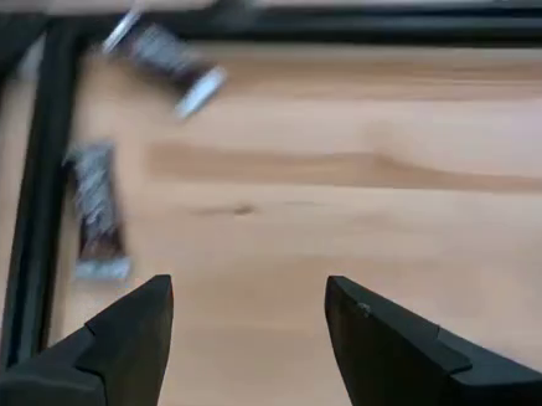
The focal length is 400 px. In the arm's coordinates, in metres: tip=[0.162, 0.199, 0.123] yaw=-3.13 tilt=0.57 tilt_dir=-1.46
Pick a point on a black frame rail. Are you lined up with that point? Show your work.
Black frame rail: pixel (47, 186)
Spot straight below the gripper: (250, 308)
Gap right in the image ~ -0.129 m
Gap up in the image ~ 0.078 m
Image right, in the arm's axes = (cos(yaw), sin(yaw)) = (cos(-3.13), sin(-3.13)) = (-1.000, -0.012)
Image up, in the arm's axes = (-sin(yaw), cos(yaw)) = (0.012, -1.000)
Move = gap right * image right + gap up * image up = -0.129 * (-1.000, -0.012) + 0.078 * (0.012, -1.000) = (0.130, -0.076) m
New position = tip + move = (0.162, 0.199) + (0.130, -0.076) = (0.292, 0.123) m
Distance to move = sqrt(0.130**2 + (-0.076)**2) = 0.151 m
Lined up (within 0.02 m)? 0.151 >= 0.02, so no
